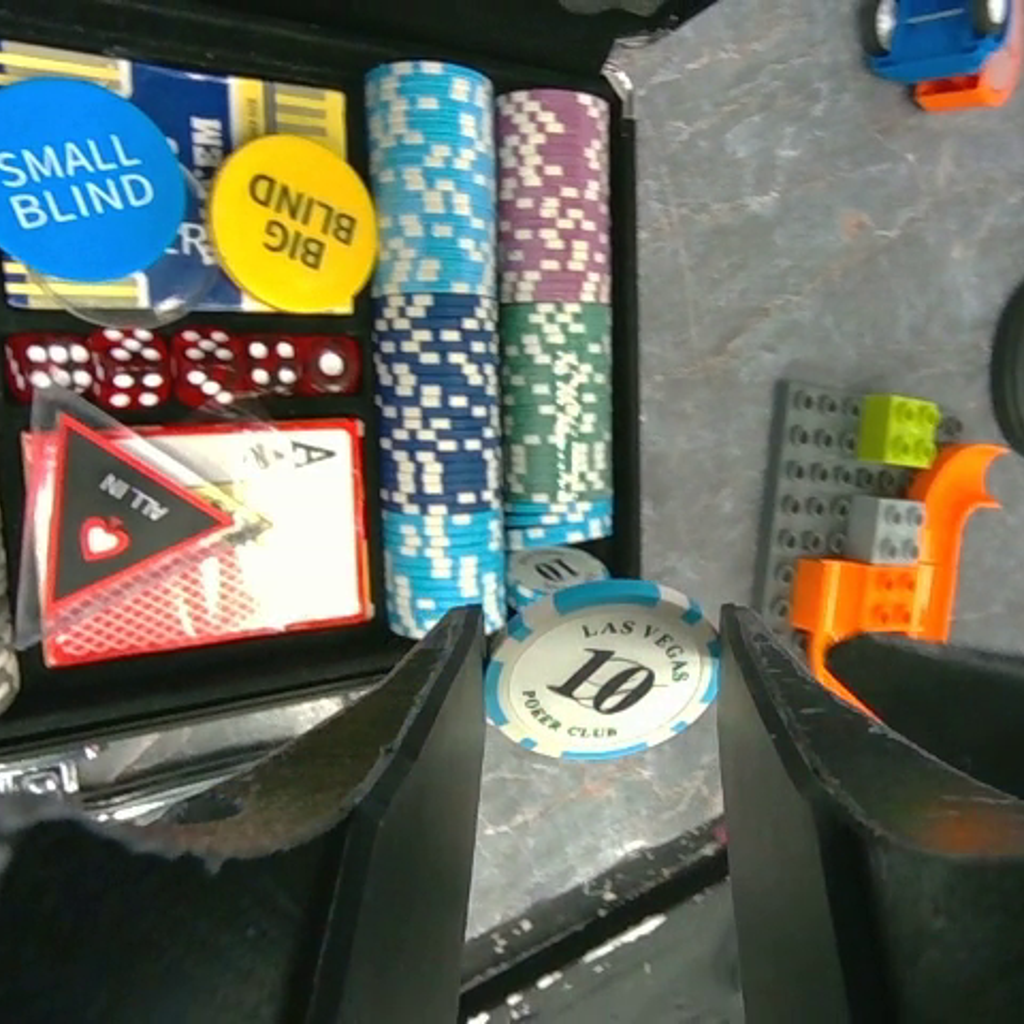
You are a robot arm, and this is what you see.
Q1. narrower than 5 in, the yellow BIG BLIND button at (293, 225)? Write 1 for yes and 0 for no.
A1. 1

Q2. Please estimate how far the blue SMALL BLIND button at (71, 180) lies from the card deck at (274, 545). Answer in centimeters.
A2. Looks like 11.1 cm.

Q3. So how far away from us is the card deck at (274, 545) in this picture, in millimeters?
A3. I'd estimate 280 mm.

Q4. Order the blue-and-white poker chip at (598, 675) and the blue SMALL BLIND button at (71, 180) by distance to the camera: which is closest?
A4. The blue-and-white poker chip is nearer the lens.

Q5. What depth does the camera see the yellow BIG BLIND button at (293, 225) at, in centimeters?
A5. Approximately 26.4 cm.

